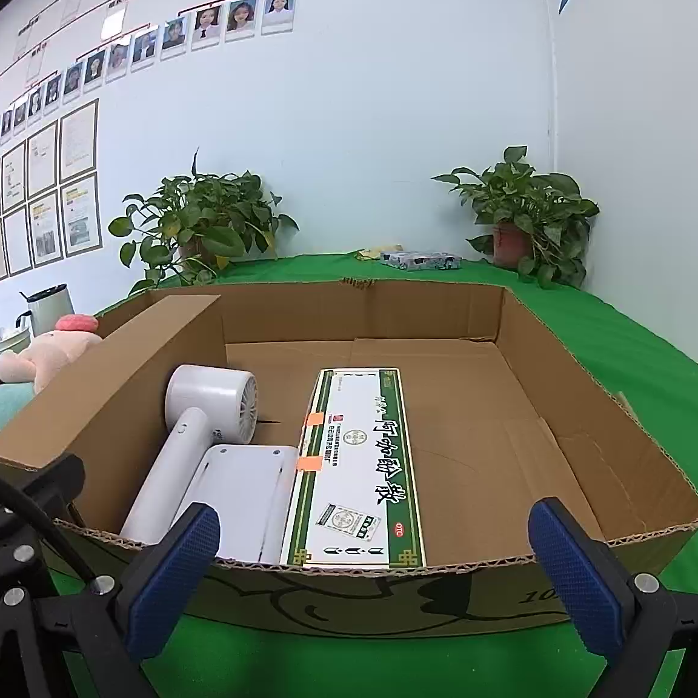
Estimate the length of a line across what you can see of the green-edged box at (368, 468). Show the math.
Actual size ≈ 6.1 cm
Endpoints: (297, 468), (412, 468)
Apparent size = 412 - 297 = 115 px
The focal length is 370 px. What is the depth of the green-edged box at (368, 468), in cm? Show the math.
Distance = focal length * actual size / apparent size = 370 * 6.1 / 115 = 19.6 cm
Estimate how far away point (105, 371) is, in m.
0.189
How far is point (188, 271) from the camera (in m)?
0.855
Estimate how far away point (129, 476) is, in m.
0.184
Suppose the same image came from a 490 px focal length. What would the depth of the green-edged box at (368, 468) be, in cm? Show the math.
Distance = focal length * actual size / apparent size = 490 * 6.1 / 115 = 26.0 cm
